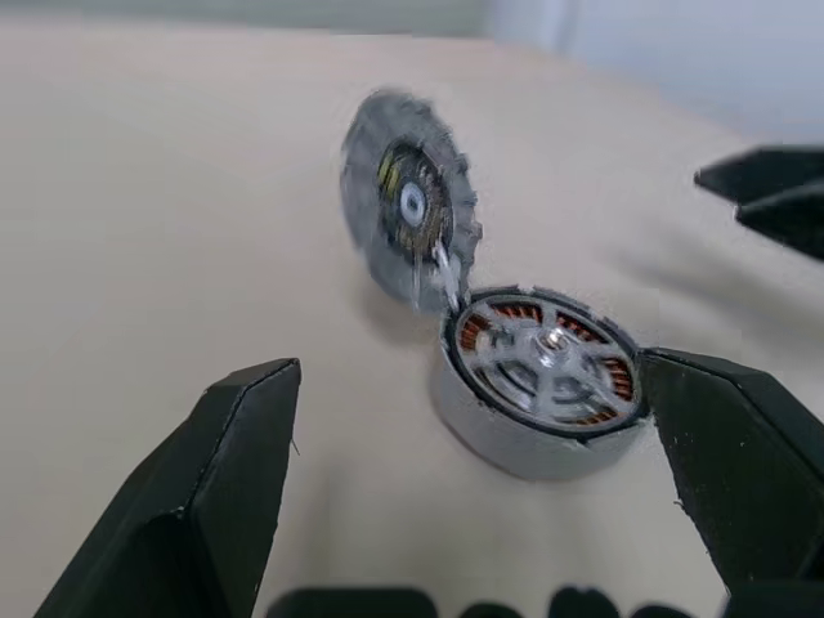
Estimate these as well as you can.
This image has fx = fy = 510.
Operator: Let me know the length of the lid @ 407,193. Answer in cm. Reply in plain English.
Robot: Maybe 8.9 centimeters.
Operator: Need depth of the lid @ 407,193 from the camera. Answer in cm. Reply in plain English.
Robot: It's roughly 20.8 centimeters from the lens.
